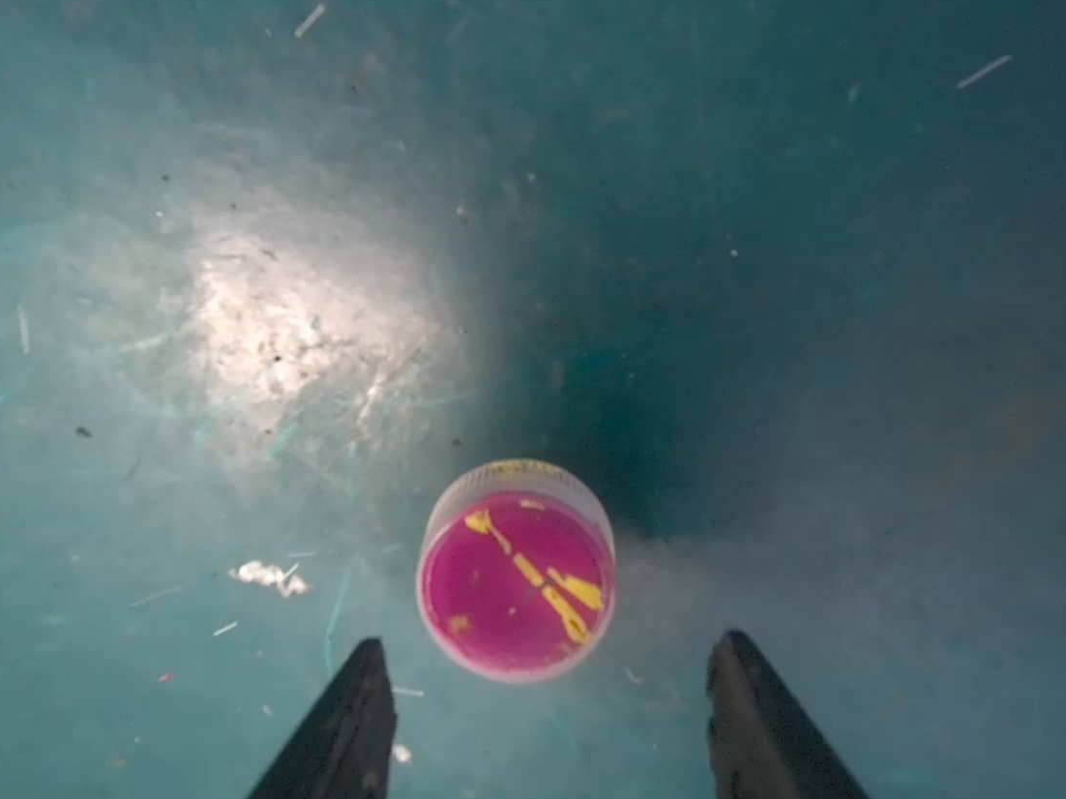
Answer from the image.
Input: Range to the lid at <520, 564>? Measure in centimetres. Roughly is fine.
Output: 9 centimeters
